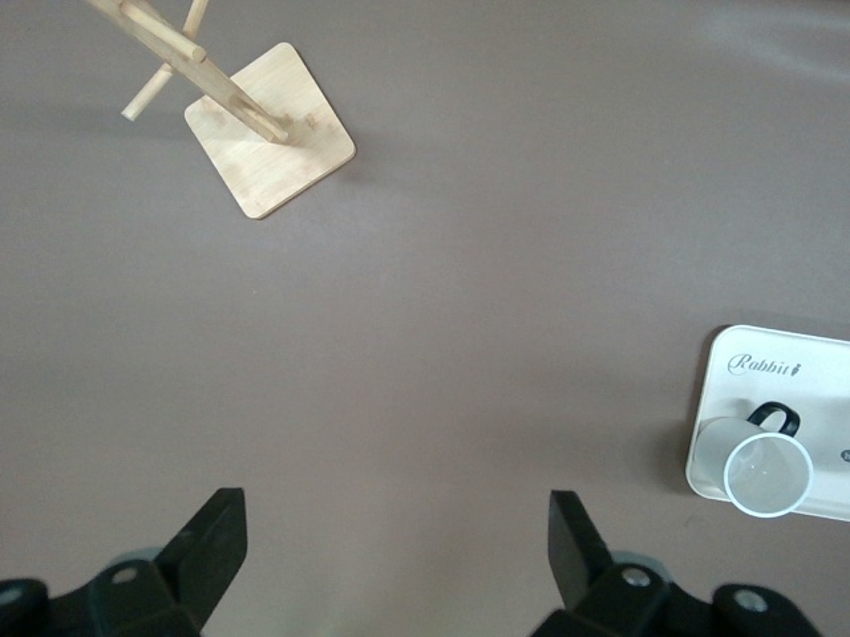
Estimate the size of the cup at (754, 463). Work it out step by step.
Actual size ≈ 11.1 cm
Edge pixels: (740, 418), (772, 516)
Apparent size = √((772 - 740)² + (516 - 418)²) = 103 px
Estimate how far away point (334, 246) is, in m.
0.647
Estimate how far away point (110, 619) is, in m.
0.094
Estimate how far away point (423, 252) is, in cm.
64.3
